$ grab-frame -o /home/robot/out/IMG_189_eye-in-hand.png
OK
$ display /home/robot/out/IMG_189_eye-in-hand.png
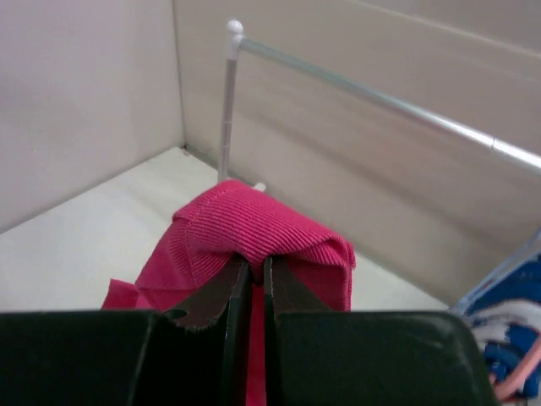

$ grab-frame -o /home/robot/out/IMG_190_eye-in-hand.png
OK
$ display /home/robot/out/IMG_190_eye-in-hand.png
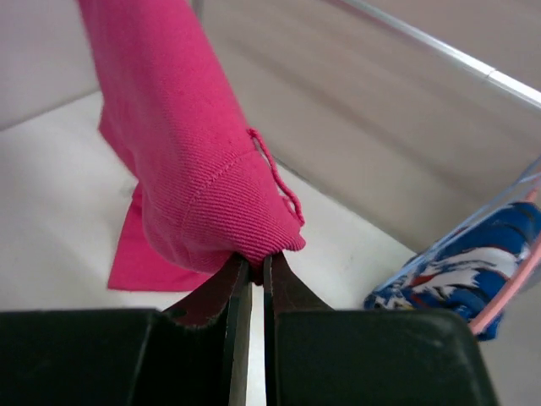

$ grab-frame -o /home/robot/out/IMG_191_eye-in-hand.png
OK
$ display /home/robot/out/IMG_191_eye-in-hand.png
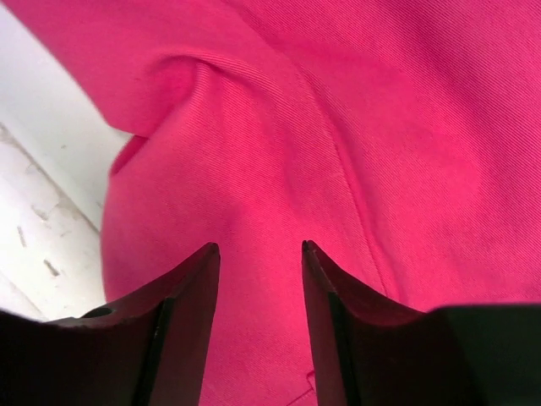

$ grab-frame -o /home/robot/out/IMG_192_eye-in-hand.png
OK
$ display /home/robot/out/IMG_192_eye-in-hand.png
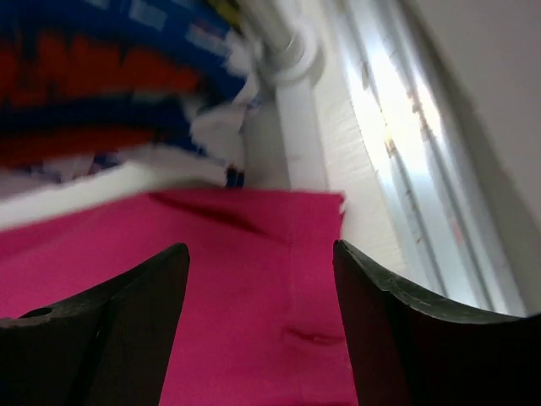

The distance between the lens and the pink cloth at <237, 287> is 29 centimeters.
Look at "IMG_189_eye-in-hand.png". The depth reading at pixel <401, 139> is 70 centimeters.
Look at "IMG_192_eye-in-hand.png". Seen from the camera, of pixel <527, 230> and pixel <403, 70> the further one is pixel <403, 70>.
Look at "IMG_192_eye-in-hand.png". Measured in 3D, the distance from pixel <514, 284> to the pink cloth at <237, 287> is 22 centimeters.
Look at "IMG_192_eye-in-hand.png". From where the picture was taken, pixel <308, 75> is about 27 centimeters away.
